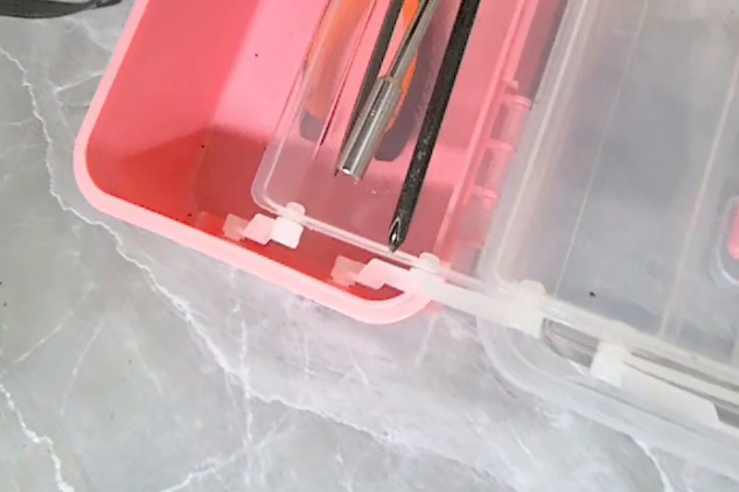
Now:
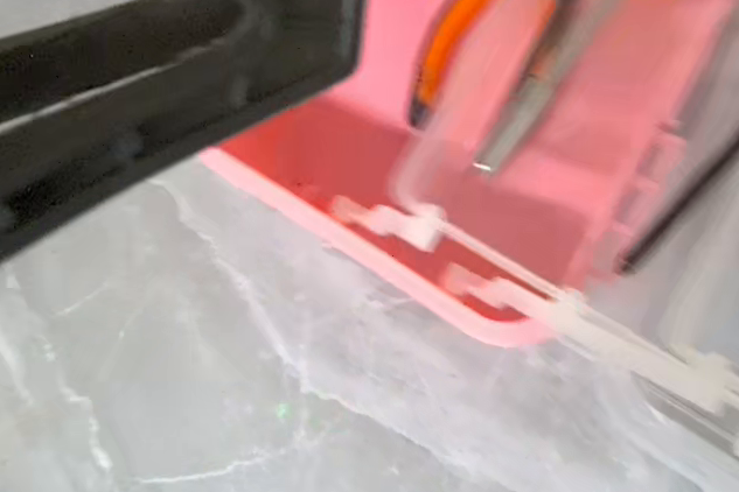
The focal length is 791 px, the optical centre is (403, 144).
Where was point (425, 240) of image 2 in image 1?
[293, 238]
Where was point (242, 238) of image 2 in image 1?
[176, 262]
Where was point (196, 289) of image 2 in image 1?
[139, 317]
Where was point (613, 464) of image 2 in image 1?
[540, 417]
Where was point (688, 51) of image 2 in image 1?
[533, 14]
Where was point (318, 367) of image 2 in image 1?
[258, 372]
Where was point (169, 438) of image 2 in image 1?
[128, 463]
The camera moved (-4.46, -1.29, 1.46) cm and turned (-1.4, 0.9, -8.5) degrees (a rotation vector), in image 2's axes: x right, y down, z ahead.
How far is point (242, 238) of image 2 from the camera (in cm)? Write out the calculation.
In image 1: (176, 262)
Lens distortion: small
Without the rotation = (176, 262) rotated by (1.4, -0.9, 8.5) degrees = (150, 207)
Parallax in x = 150 - 242 = -92 px
Pixels from centre = 150 - 403 = -253 px
Depth = (focal length · move right - pixels from centre · move ahead) / parallax = (791 · (-4.46) - (-253) · 1.46) / (-92) = (-3527.86 - (-369.38)) / (-92) = -3158.48 / (-92) = 34.3 cm
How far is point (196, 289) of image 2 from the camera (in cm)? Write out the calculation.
In image 1: (139, 317)
Lens distortion: small, but non-square pixels can throw off triangulation
Depth by eye ≈ 34.4 cm
